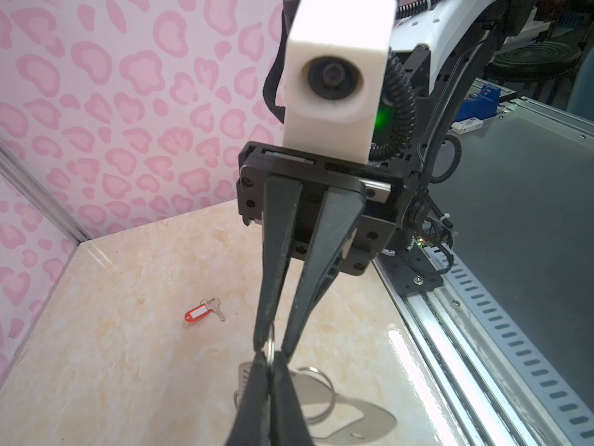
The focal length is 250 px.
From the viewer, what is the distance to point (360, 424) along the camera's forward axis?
0.318 m

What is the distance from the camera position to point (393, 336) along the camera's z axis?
38.5 cm

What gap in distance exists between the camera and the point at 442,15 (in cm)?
25.0

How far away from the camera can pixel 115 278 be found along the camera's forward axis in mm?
526

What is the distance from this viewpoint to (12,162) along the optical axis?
0.496 m

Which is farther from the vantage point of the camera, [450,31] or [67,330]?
[67,330]

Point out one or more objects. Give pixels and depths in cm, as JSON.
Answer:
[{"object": "glossy tabletop", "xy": [397, 344], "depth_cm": 37.8}]

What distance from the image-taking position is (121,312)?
464 millimetres

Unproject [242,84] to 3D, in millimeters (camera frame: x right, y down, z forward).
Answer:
(-127, -297, 563)

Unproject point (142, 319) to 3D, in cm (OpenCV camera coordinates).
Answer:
(-30.0, 17.4, 44.9)

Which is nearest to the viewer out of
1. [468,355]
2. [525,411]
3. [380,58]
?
[380,58]

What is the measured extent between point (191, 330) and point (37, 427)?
10.27 inches

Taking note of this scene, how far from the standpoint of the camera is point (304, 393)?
342mm

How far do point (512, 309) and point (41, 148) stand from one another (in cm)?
94.6

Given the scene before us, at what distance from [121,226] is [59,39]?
43.8 cm

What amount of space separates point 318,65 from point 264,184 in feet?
0.228

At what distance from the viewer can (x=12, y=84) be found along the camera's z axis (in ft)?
1.418

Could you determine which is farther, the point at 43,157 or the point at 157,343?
the point at 43,157
